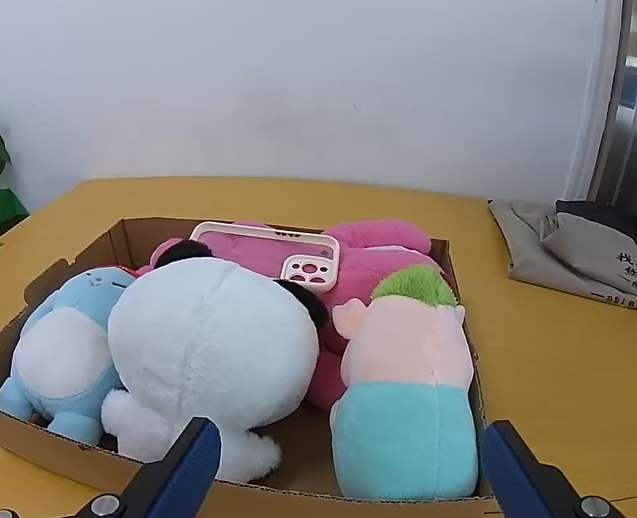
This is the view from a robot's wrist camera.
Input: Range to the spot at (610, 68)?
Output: 72.9 cm.
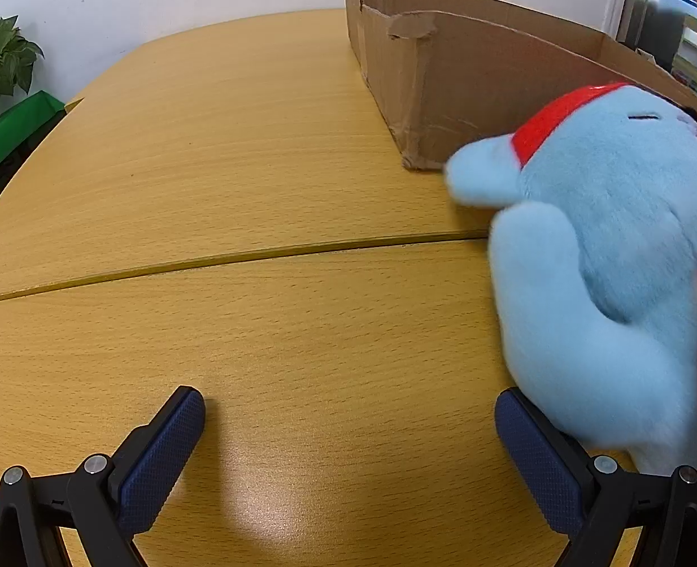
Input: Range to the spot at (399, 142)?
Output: 20.0 cm.
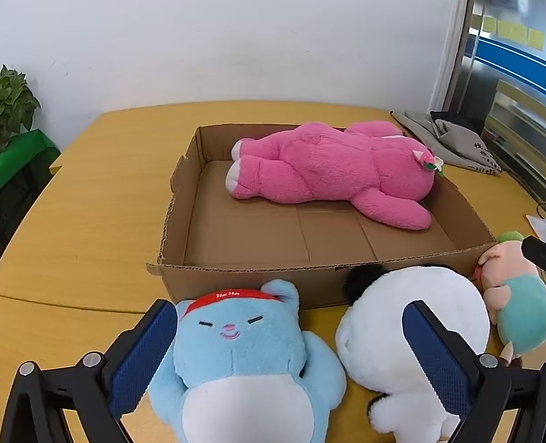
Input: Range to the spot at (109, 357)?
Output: 6.6 cm.
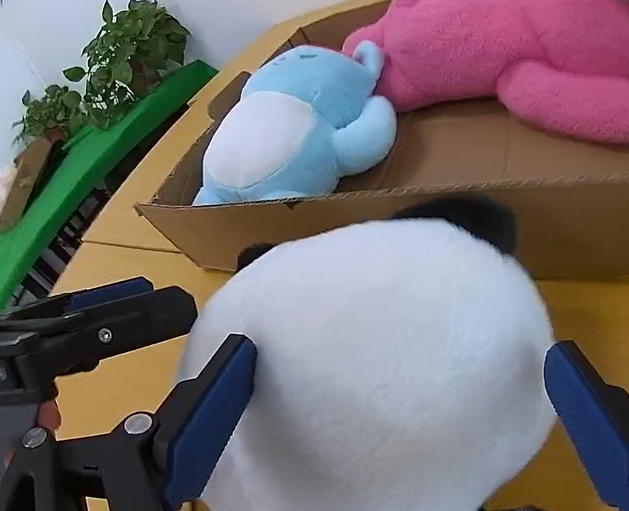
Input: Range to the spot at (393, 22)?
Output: 31.7 cm.
